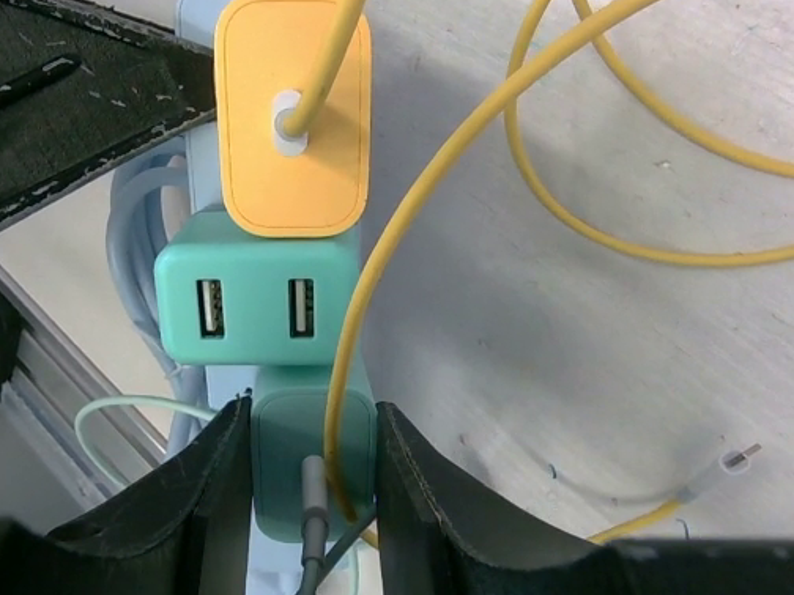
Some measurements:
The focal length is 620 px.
Once the photo is flipped left to right, which side of the frame holds the teal plug near (243, 299), left or right? Answer in JSON.
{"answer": "right"}
Which side of the image has the teal plug near (243, 299) in it, right or left? Answer in JSON.
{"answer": "left"}
